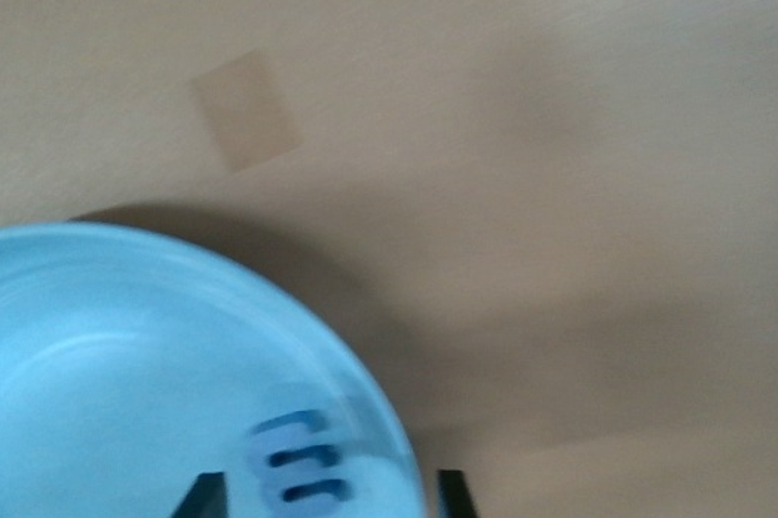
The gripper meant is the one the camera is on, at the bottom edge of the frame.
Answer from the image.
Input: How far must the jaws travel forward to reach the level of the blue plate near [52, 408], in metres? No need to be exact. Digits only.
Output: 0.03
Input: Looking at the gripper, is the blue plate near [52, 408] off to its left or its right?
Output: left
